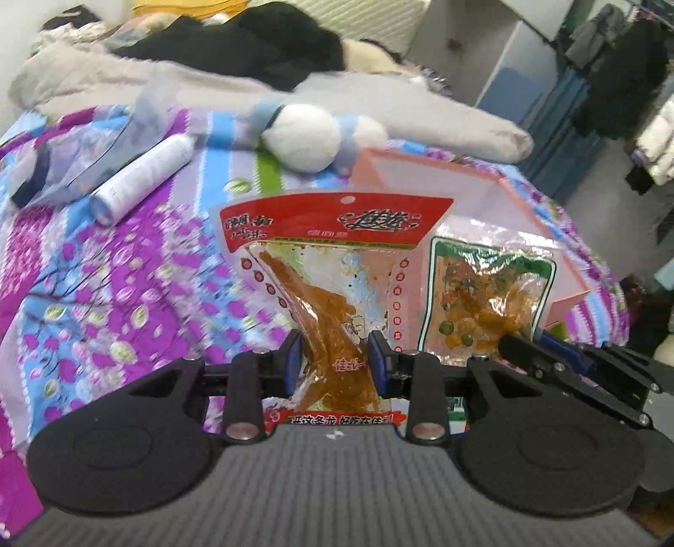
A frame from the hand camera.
Q: What is the direct line distance between point 548,69 and the red header seen at 323,219 in centimetres?
A: 261.2 cm
Q: Guess how far the white tube seen at 138,180 is from the lens. Use centimetres.
A: 37.0 cm
Q: For point 434,132 and the pink box seen at 463,185, whose distance to the camera is larger?
A: point 434,132
Q: Distance of the red header seen at 323,219 from the lens in centimetres?
A: 13.5 cm
